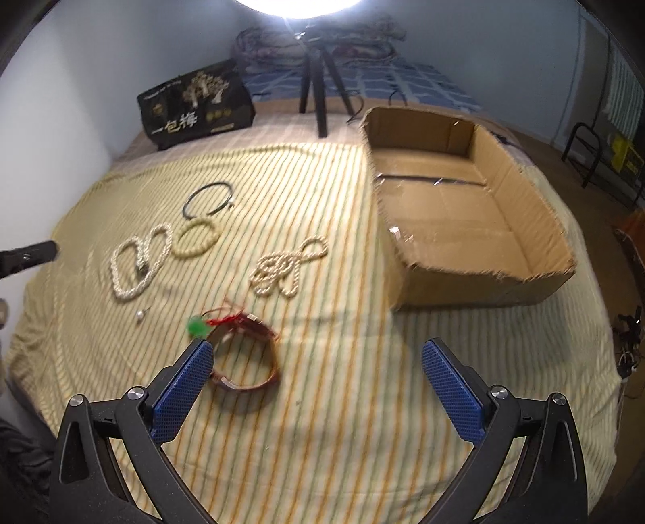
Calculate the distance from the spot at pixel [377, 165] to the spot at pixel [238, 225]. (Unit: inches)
7.1in
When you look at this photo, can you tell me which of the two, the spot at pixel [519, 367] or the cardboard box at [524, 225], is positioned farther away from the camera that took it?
the cardboard box at [524, 225]
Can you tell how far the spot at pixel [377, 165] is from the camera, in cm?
27.9cm
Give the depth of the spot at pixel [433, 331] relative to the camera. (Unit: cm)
17.0cm
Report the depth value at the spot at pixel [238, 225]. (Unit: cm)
24.9cm
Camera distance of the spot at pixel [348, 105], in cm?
39.6cm
